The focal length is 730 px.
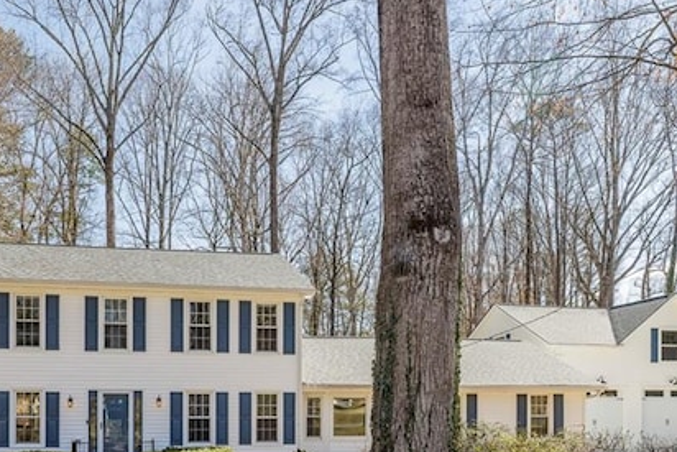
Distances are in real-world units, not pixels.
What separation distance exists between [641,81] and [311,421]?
1106cm

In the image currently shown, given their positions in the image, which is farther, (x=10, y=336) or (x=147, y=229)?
(x=147, y=229)

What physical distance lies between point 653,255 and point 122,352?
2440 centimetres

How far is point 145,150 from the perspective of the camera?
2745 cm

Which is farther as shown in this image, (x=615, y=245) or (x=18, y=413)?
(x=615, y=245)

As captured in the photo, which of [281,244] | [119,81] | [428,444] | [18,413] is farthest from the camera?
[281,244]

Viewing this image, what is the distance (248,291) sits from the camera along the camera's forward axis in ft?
56.8

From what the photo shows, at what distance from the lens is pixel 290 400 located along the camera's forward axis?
688 inches

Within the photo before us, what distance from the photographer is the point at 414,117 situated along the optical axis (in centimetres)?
647

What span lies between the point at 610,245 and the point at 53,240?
21.6 metres

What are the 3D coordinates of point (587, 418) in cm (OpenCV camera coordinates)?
(744, 579, 2223)

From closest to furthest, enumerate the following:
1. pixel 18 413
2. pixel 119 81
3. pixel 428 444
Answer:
pixel 428 444
pixel 18 413
pixel 119 81

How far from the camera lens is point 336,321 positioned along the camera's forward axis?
99.4 feet

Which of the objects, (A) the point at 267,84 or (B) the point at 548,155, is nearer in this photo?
(A) the point at 267,84

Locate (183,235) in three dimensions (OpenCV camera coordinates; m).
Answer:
(-5.92, 0.37, 27.47)

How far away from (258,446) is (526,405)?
7.33 m

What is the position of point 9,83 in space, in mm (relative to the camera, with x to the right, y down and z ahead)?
(-8810, -3830, 19143)

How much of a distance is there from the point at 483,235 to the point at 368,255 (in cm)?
491

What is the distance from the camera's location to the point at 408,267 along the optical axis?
6.30 meters

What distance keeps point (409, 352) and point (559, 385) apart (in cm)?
1473

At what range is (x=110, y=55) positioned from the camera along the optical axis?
24168 millimetres

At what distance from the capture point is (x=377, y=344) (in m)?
6.43

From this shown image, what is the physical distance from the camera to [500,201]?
3136 cm
